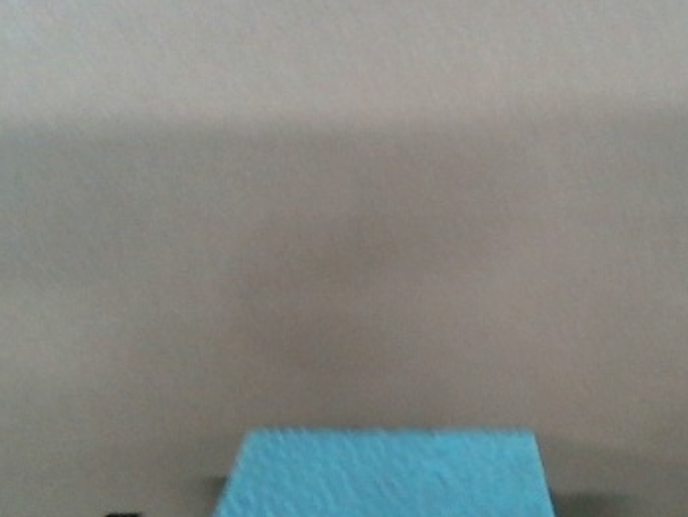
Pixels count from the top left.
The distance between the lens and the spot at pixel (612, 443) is 151 millimetres.
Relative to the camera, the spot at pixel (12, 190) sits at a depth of 149 millimetres.
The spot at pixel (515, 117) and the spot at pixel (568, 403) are 58 millimetres apart.
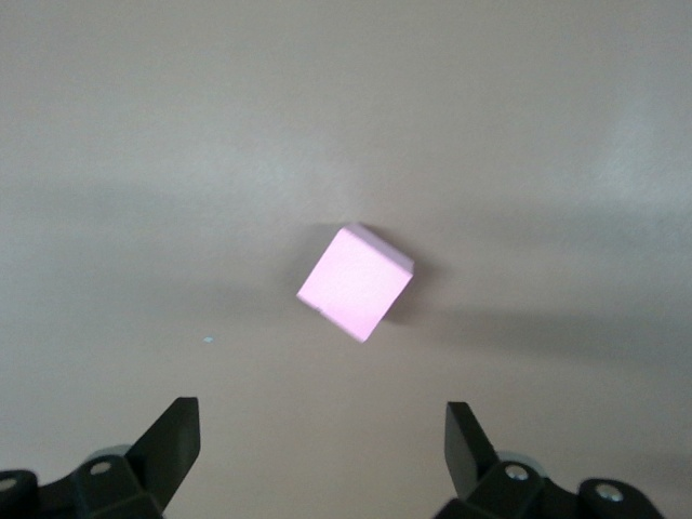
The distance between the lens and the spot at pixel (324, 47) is 336 millimetres.
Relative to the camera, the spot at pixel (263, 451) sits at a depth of 401 millimetres.
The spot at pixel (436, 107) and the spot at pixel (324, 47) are 103 millimetres apart.
